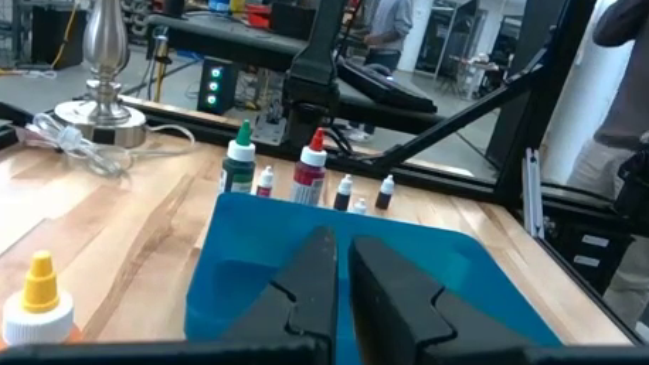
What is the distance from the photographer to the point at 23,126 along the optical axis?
1.929 feet

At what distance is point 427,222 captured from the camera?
0.651 metres

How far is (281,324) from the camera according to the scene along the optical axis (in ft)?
0.205

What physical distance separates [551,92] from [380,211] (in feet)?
1.096

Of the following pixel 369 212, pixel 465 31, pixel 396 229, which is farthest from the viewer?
pixel 465 31

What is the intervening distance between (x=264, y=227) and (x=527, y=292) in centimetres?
31.6

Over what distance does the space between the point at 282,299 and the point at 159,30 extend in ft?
3.704

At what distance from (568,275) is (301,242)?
37.1 cm

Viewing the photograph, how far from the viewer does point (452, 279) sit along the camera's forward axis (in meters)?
0.469

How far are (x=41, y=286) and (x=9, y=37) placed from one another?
175.25 inches

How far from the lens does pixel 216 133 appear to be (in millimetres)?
768

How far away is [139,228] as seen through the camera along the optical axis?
1.561 ft

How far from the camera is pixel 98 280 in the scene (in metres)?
0.388

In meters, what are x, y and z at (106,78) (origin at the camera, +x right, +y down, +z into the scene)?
(-0.316, -0.151, 0.647)

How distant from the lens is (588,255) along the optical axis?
2.813 feet

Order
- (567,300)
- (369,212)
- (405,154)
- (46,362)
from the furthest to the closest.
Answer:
1. (405,154)
2. (369,212)
3. (567,300)
4. (46,362)

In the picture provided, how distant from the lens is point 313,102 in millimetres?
738

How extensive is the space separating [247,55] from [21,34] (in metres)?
3.587

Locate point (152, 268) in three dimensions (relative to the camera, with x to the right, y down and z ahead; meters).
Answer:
(-0.160, 0.079, 0.421)

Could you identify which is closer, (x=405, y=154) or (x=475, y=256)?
(x=475, y=256)

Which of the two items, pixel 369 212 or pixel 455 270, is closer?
pixel 455 270

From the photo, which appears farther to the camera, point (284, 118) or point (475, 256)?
point (284, 118)

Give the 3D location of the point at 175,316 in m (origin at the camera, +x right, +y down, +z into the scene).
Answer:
(-0.123, 0.110, 0.374)
